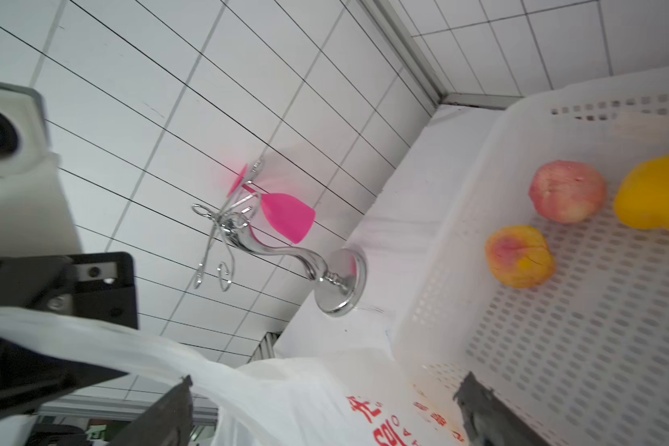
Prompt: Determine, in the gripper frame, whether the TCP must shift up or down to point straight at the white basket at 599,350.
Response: Down.

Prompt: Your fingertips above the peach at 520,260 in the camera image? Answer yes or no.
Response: No.

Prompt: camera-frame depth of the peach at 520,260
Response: About 311 millimeters.

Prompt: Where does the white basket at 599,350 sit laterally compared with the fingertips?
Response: Right 281 millimeters.

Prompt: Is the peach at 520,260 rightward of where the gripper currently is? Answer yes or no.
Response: Yes.

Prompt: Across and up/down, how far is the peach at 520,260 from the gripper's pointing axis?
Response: Right 221 millimeters / down 68 millimeters.

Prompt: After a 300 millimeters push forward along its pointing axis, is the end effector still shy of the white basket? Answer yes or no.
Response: No.

